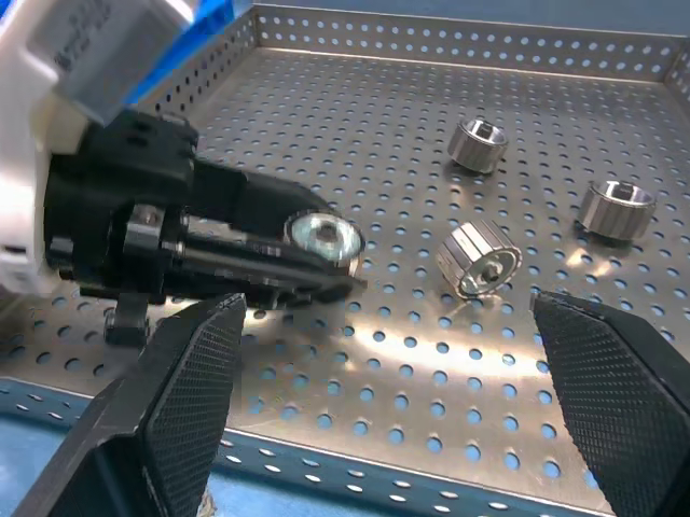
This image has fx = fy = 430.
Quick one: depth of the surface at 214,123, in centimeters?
Around 35.6 centimeters.
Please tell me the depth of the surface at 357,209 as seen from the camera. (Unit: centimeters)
Around 28.3 centimeters.
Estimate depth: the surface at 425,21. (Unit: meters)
Around 0.419 meters.
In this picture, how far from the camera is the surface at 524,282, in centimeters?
Around 23.9 centimeters.
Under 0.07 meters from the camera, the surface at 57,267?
No.
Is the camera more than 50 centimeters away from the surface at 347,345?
No.
